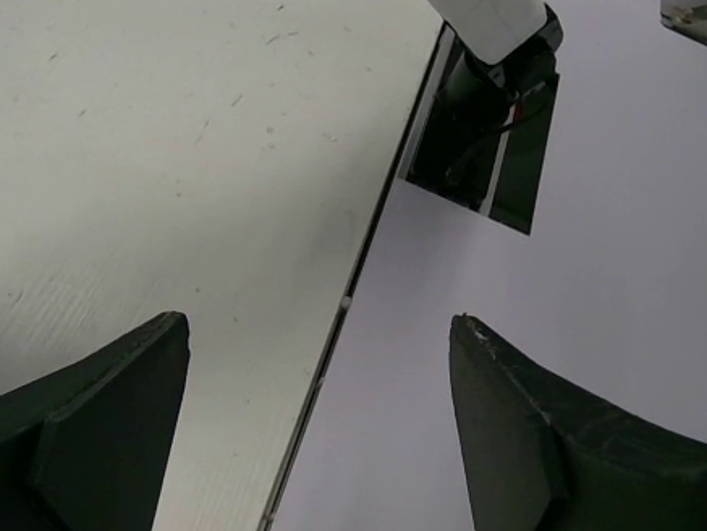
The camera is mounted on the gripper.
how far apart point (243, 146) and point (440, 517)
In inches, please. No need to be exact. ~13 in
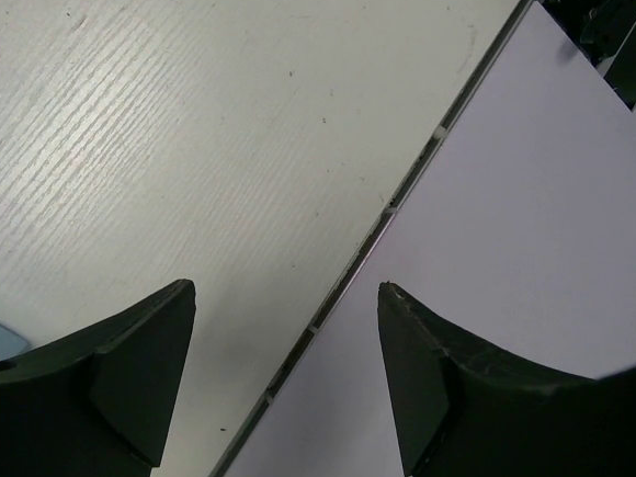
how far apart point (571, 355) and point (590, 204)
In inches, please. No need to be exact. ~5 in
